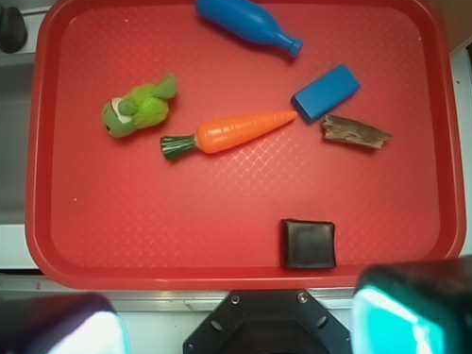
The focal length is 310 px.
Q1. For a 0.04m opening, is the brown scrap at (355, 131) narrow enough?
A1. yes

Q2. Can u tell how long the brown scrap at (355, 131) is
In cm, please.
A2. around 6.3cm

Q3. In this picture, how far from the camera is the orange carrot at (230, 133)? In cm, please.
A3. around 27.3cm

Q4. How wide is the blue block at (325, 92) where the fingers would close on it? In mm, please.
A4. around 30mm

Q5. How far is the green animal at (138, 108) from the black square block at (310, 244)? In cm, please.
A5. around 18.6cm

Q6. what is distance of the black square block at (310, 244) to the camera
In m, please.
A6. around 0.266m

